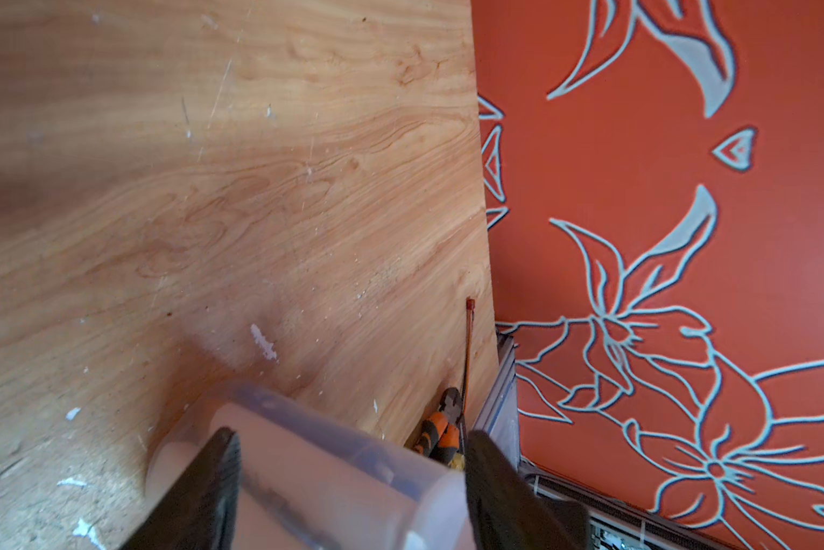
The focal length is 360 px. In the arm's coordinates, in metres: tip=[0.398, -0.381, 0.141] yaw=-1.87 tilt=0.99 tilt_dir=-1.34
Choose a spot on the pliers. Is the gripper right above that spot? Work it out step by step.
Pliers: pixel (441, 434)
Where the gripper would land: (155, 356)
Error right in the image ≈ 0.265 m
Error up in the image ≈ -0.139 m
Image right, in the arm's axes = (cos(yaw), sin(yaw)) = (cos(-1.87), sin(-1.87)) = (-0.295, -0.956)
Image up, in the arm's axes = (-sin(yaw), cos(yaw)) = (0.956, -0.295)
Move = error right · image right + error up · image up = 0.265 · (-0.295, -0.956) + (-0.139) · (0.956, -0.295) = (-0.211, -0.212) m
Goal = tip + move = (0.398, -0.381) + (-0.211, -0.212) = (0.187, -0.593) m
Distance to move = √((-0.211)² + (-0.212)²) = 0.299 m
Lined up (within 0.02 m)? 0.299 ≥ 0.02, so no
